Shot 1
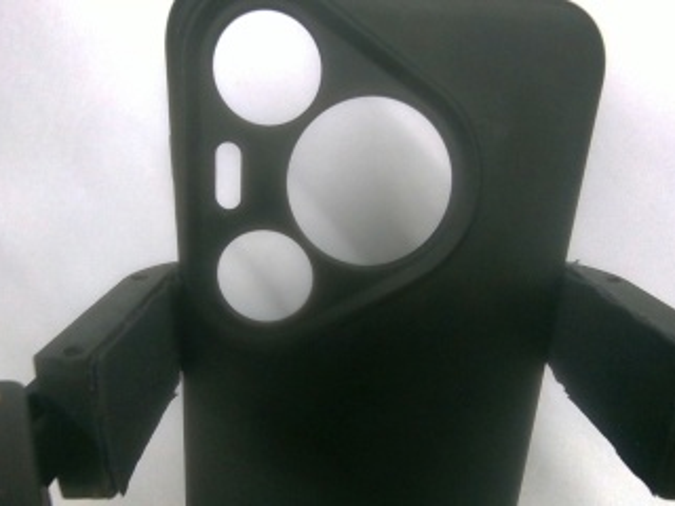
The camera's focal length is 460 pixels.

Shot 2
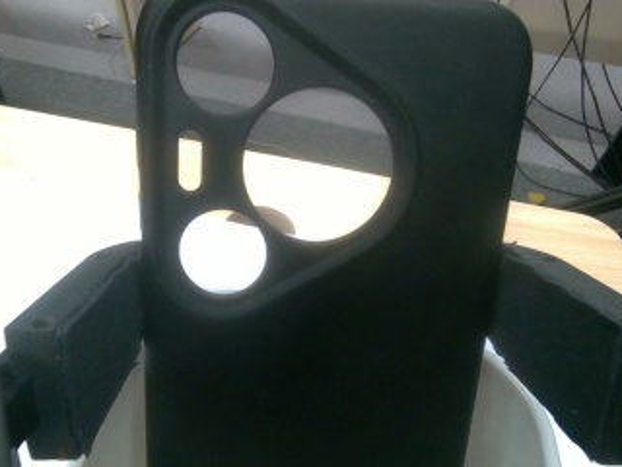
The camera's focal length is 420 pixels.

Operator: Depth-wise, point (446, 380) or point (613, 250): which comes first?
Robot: Point (446, 380)
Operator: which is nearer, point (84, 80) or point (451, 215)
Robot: Point (451, 215)
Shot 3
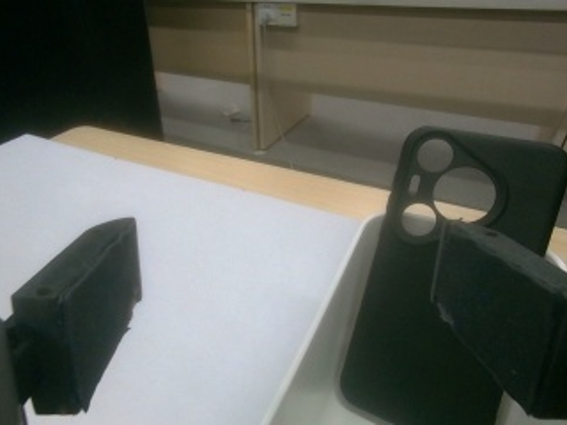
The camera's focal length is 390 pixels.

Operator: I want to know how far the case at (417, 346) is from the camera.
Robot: 21.3 cm
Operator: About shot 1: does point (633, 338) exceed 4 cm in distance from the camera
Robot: Yes
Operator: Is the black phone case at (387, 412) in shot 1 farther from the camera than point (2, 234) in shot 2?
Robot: No
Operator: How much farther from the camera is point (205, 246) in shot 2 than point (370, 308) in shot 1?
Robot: 16.4 cm
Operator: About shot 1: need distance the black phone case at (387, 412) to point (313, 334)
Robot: 2.1 cm
